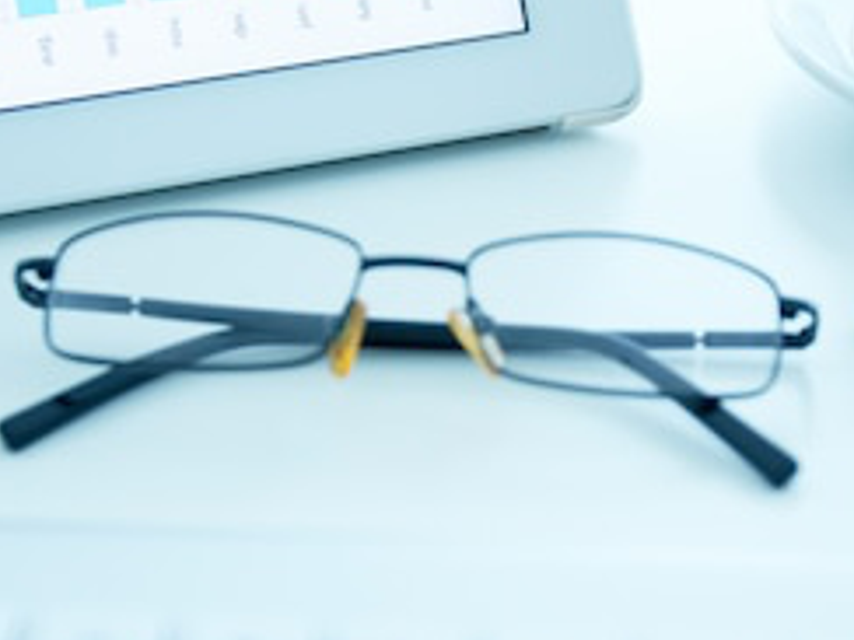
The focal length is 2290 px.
Taking its longest dimension, the eyeglasses measures about 14.6 cm.
